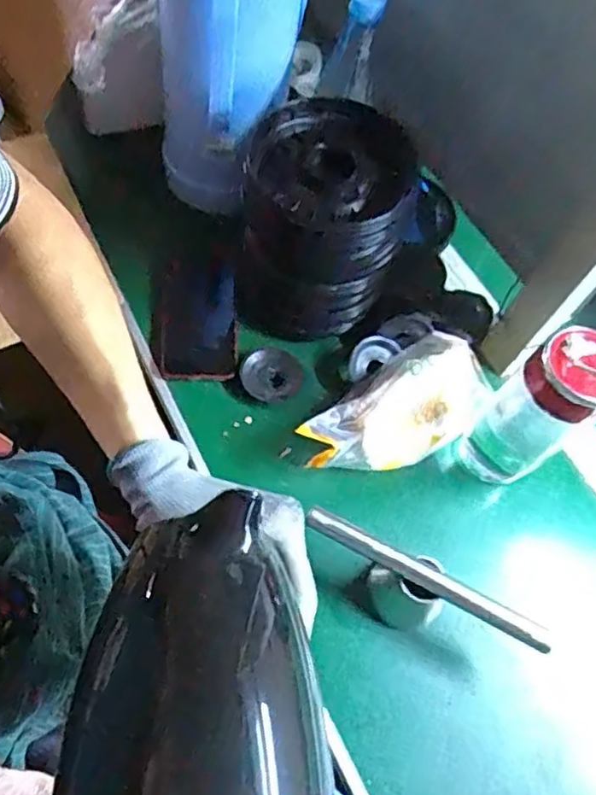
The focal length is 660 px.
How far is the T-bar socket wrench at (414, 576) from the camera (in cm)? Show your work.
Edges: (306, 513), (549, 642)
True size parallel to the image plane ≈ 22.4 cm
Apparent size = √((549 - 306)² + (642 - 513)²) = 275 px
Distance from the camera = focal length · true size / apparent size = 660 · 22.4 / 275 = 53.8 cm
